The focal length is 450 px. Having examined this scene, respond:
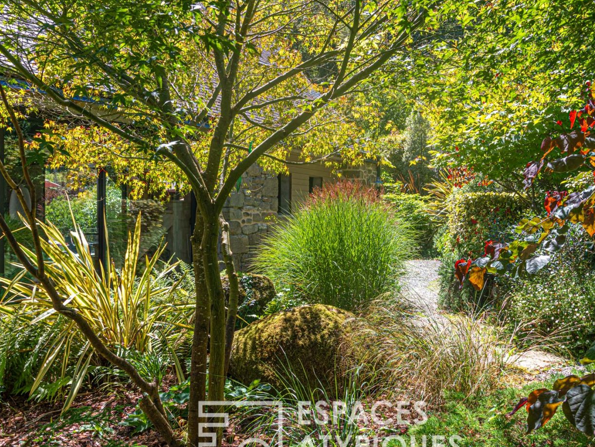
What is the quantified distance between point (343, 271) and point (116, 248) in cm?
334

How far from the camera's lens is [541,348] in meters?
4.06

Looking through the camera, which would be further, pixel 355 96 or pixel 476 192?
pixel 476 192

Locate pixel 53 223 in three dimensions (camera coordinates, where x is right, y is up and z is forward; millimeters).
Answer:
(-2970, 2, 5783)

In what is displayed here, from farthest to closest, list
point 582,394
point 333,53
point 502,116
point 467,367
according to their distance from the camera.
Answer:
1. point 502,116
2. point 467,367
3. point 333,53
4. point 582,394

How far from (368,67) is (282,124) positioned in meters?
2.19

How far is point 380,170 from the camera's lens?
15.3 meters

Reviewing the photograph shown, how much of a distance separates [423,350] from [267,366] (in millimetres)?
1135

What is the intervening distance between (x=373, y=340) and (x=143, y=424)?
5.44 ft

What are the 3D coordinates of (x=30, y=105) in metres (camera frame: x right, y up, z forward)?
(-2.04, 0.91, 3.63)

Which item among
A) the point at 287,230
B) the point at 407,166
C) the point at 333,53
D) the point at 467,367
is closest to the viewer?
the point at 333,53

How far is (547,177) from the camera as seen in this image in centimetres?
531

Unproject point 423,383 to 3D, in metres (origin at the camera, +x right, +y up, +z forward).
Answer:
(0.83, -1.04, 2.92)

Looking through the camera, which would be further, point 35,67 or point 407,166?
point 407,166

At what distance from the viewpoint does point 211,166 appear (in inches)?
95.8

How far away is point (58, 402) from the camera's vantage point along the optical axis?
10.4 ft

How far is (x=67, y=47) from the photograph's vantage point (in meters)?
2.18

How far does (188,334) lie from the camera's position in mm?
3558

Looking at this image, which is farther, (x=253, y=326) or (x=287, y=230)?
(x=287, y=230)

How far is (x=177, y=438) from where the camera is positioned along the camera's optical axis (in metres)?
2.44

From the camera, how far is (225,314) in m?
2.45

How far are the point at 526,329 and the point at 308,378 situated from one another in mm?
2853

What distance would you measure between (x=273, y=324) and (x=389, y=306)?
1433 mm
